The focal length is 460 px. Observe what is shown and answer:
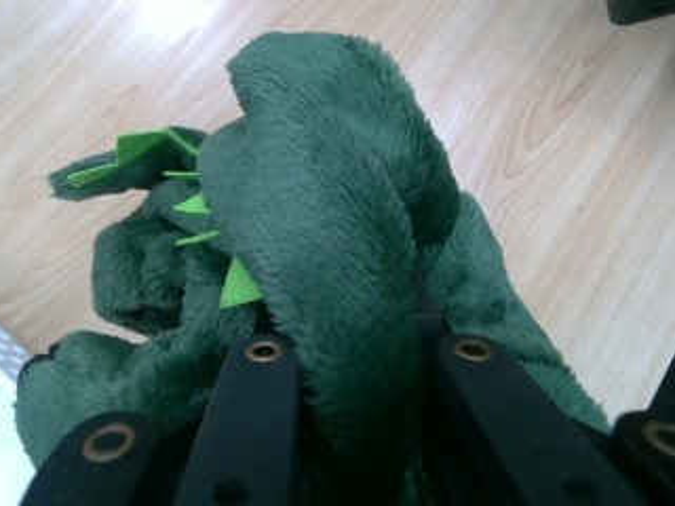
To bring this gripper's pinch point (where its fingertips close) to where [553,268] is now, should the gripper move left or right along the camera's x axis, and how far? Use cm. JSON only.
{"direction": "right", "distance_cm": 13.7}

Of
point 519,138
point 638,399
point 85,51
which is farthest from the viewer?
point 85,51

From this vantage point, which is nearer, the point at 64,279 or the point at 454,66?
the point at 64,279

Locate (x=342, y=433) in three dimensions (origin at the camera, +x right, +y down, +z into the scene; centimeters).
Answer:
(0.1, 2.8, 7.1)

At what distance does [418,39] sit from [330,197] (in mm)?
339

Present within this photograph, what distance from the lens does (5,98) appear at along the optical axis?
0.346 metres

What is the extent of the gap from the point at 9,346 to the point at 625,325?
1.213 ft

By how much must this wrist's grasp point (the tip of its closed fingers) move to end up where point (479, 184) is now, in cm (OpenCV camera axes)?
(9.7, -5.4, 20.8)

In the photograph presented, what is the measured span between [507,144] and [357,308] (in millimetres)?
298

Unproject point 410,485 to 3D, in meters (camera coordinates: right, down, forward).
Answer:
(0.012, 0.040, 0.079)

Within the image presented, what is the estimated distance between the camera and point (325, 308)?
0.237 feet

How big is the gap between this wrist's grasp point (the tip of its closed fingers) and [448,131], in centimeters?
25.4

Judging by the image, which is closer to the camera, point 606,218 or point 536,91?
point 606,218

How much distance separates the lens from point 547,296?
0.971 ft

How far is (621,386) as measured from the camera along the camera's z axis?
278 millimetres

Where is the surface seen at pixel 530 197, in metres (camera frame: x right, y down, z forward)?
(0.128, -0.038, 0.319)

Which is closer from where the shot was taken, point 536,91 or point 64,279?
point 64,279

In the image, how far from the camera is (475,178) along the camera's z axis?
324 mm

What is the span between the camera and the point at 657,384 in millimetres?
279

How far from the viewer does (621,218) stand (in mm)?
314

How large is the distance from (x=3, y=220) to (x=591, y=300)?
401 mm

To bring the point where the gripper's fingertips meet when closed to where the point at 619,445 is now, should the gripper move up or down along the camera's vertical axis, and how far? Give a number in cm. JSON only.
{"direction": "down", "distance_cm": 1.6}

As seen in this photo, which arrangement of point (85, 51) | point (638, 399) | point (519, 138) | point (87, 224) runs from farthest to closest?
point (85, 51) → point (519, 138) → point (87, 224) → point (638, 399)

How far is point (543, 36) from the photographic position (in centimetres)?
36.6

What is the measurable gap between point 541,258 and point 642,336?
0.071m

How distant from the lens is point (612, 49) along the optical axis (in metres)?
0.362

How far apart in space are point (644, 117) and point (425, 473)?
0.355 meters
